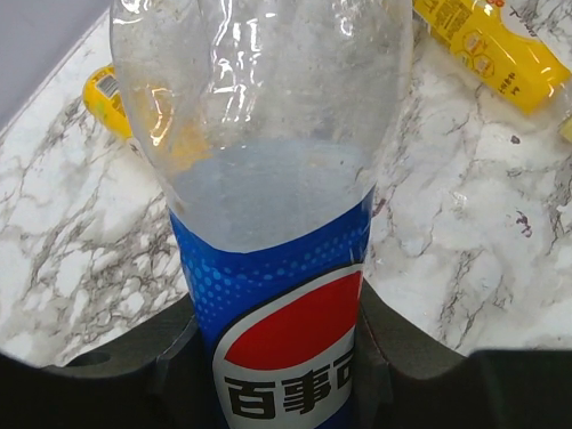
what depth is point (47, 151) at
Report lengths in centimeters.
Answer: Approximately 60.4 centimeters.
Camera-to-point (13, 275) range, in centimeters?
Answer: Approximately 55.5 centimeters.
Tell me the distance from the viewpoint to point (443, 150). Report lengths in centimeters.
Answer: Approximately 42.9 centimeters.
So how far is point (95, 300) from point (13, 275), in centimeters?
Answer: Approximately 13.1 centimeters.
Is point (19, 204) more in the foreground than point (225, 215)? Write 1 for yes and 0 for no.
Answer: 0
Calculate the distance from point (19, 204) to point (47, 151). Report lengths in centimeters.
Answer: Approximately 7.8 centimeters.
